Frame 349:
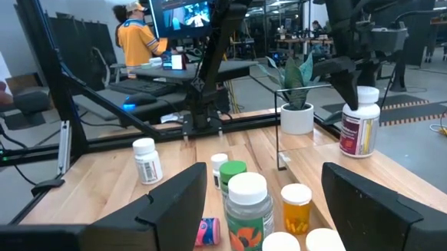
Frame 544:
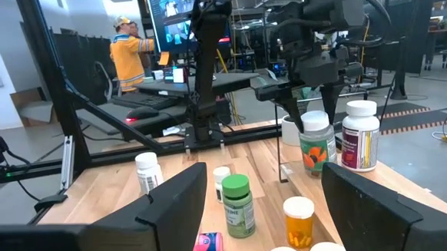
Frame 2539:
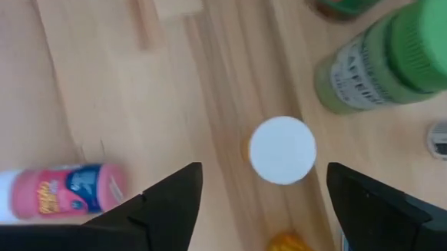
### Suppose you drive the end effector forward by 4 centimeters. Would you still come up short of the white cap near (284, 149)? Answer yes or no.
Yes

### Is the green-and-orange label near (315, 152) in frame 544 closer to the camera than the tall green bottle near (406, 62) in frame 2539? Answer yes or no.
No

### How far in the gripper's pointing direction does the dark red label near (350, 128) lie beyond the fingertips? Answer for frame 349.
About 33.8 centimeters

